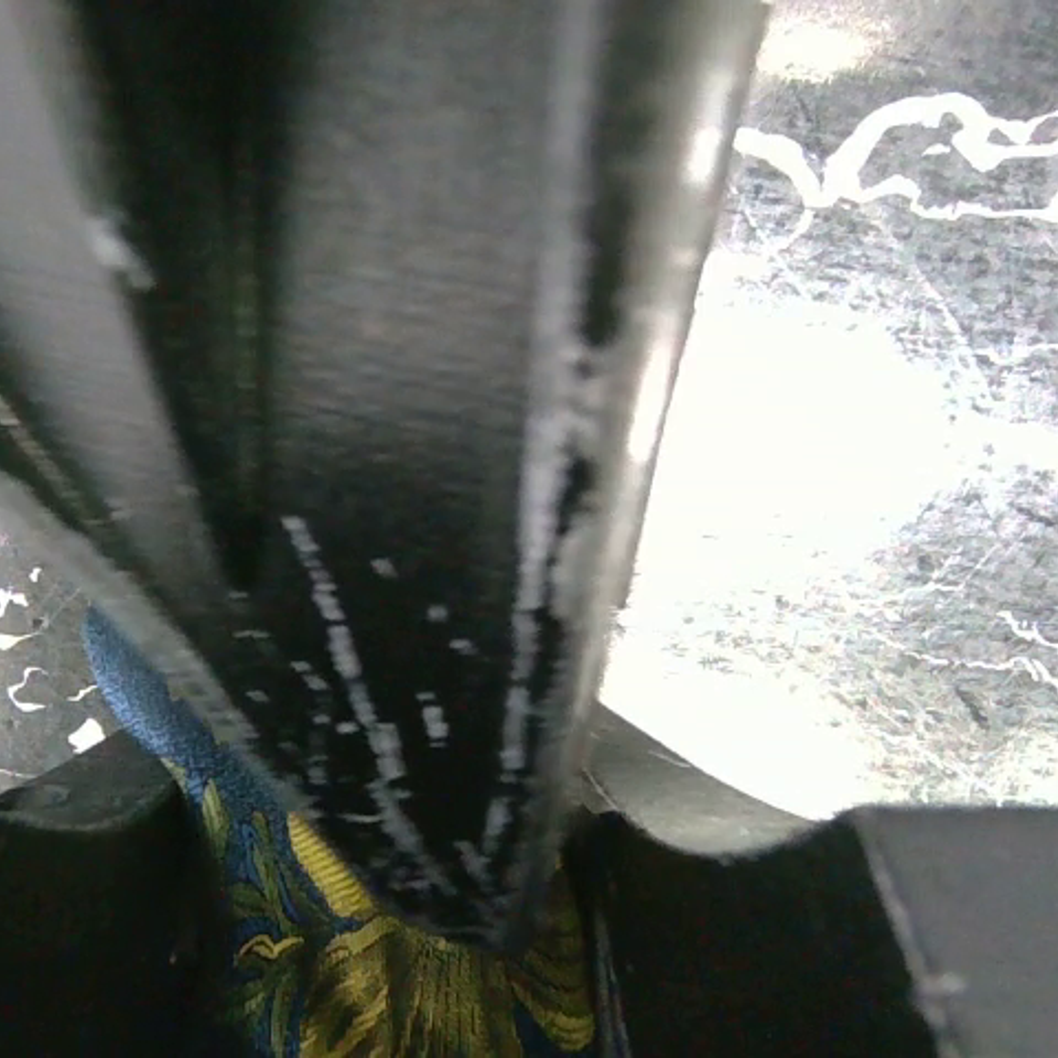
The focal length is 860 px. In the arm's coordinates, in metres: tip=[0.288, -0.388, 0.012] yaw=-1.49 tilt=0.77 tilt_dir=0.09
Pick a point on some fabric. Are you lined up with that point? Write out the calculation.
Fabric: at (333, 975)
Going straight down, the gripper lands at: (407, 643)
Gap right in the image ≈ -0.007 m
Gap up in the image ≈ -0.022 m
Image right, in the arm's axes = (cos(yaw), sin(yaw)) = (cos(-1.49), sin(-1.49)) = (0.081, -0.997)
Image up, in the arm's axes = (-sin(yaw), cos(yaw)) = (0.997, 0.081)
Move = gap right × image right + gap up × image up = -0.007 × (0.081, -0.997) + (-0.022) × (0.997, 0.081) = (-0.023, 0.005) m
New position = tip + move = (0.288, -0.388) + (-0.023, 0.005) = (0.265, -0.383) m
Distance to move = √((-0.023)² + 0.005²) = 0.024 m
Lined up (within 0.02 m)? 0.024 ≥ 0.02, so no
